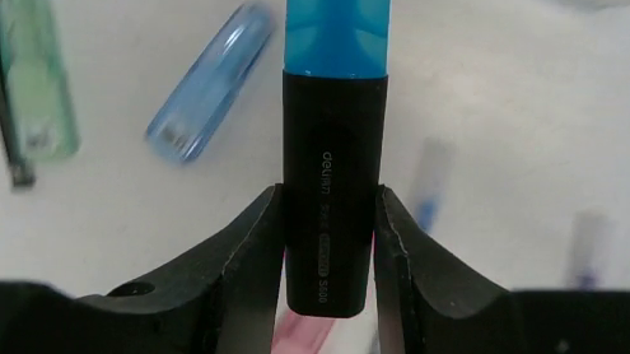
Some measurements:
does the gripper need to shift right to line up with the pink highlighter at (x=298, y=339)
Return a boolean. False
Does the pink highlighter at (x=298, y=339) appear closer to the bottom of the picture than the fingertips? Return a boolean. True
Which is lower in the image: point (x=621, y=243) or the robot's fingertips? Point (x=621, y=243)
